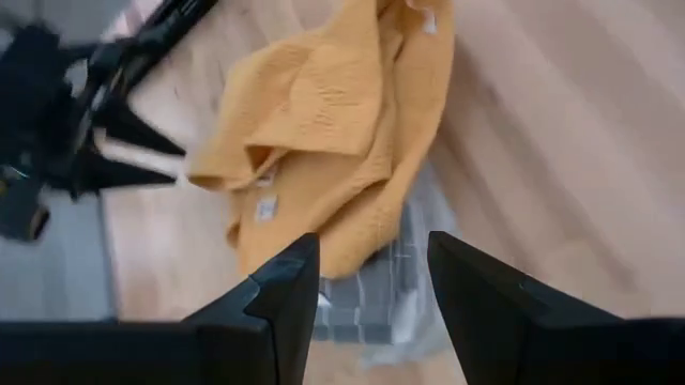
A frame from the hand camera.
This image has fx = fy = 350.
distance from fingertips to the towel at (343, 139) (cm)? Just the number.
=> 14.9
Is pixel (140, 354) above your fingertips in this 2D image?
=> no
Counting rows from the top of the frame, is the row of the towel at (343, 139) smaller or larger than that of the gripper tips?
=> smaller
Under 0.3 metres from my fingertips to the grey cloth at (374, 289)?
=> yes
